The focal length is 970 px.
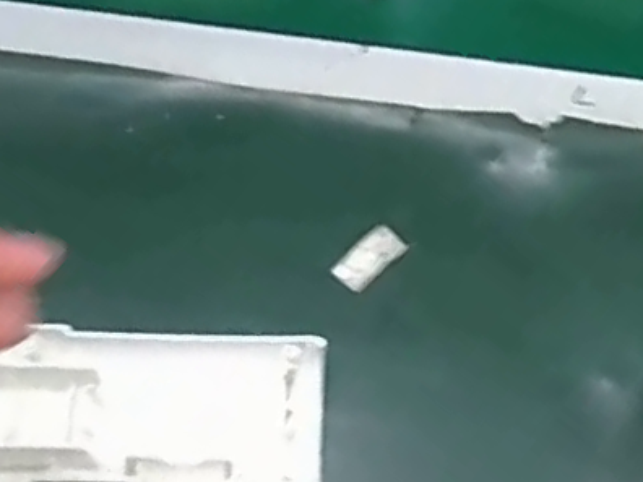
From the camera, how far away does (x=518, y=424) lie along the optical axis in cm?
40.4

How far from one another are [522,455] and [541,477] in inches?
0.47

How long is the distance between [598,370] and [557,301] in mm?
37

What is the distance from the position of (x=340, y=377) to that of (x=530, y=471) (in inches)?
3.46

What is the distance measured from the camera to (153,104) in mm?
479

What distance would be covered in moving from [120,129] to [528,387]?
0.740 ft

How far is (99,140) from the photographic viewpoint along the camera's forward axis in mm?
465

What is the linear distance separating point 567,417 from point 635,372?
0.037m

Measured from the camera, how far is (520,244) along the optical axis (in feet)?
1.472

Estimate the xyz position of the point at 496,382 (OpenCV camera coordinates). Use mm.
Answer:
(76, 61, 414)

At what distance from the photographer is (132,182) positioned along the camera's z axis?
0.460 metres

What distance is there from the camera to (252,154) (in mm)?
467

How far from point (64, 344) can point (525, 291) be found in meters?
0.202

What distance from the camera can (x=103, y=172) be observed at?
1.508 ft

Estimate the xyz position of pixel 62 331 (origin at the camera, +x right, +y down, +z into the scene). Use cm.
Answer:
(-10.2, 3.6, 39.1)

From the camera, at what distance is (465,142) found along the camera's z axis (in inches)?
18.47

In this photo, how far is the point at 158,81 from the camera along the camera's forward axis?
487 mm

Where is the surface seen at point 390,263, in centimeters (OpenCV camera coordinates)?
(3.3, 1.1, 44.4)
